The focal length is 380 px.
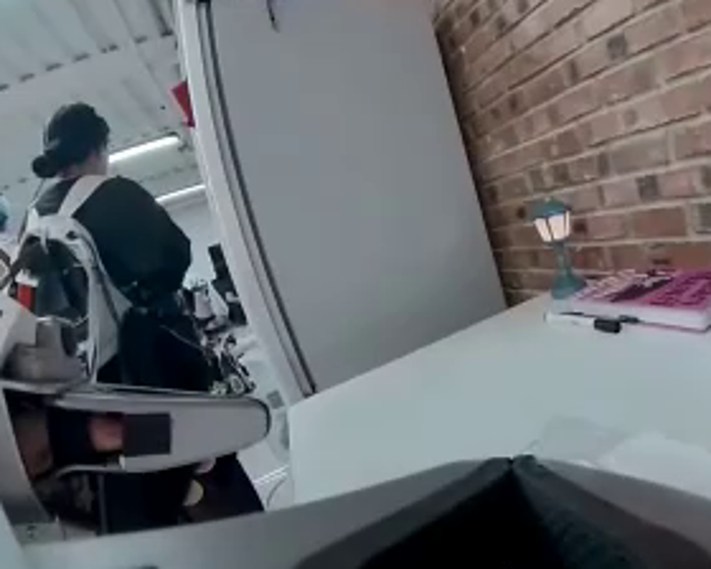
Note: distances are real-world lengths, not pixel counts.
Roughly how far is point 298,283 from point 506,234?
1.675 feet

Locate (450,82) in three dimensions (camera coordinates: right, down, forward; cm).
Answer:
(22.1, -53.8, 93.2)

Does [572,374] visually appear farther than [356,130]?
No

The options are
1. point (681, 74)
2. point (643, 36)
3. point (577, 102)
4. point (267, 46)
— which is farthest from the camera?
point (267, 46)

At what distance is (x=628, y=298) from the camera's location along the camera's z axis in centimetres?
42.4

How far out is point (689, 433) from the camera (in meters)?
0.204

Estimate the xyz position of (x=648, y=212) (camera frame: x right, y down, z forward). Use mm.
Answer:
(454, -118, 480)

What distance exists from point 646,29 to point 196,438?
2.209 ft

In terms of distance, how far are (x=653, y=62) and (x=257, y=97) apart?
710 mm

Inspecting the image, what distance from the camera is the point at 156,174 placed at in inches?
162.75

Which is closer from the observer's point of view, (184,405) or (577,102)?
(184,405)

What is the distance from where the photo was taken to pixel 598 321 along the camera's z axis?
43.7 centimetres

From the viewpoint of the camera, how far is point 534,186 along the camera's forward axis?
742mm

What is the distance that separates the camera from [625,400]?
11.09 inches

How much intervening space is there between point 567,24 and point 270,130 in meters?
0.588

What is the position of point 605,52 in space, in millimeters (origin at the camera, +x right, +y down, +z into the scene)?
(367, -382, 461)

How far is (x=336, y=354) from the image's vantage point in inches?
32.01

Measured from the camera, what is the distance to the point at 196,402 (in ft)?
0.626

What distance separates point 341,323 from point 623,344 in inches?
21.75

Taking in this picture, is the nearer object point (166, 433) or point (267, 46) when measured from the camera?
point (166, 433)

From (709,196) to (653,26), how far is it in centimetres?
26.8

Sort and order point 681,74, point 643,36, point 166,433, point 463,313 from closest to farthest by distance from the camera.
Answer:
point 166,433 → point 681,74 → point 643,36 → point 463,313

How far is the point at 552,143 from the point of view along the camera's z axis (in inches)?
25.60
